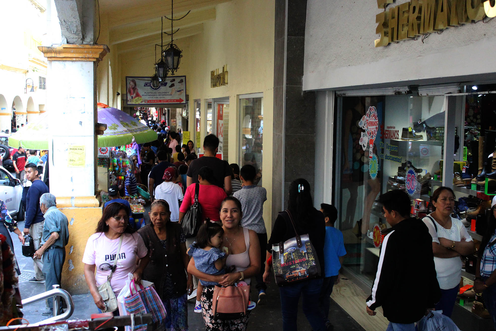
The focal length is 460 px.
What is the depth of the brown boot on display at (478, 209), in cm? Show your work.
Edges: (469, 219), (490, 200)
Physical size ≈ 29.7 cm
Apparent size = √((490 − 469)² + (219 − 200)²) = 28 px
Depth = focal length × physical size ÷ apparent size = 460 × 29.7 ÷ 28 = 487.9 cm
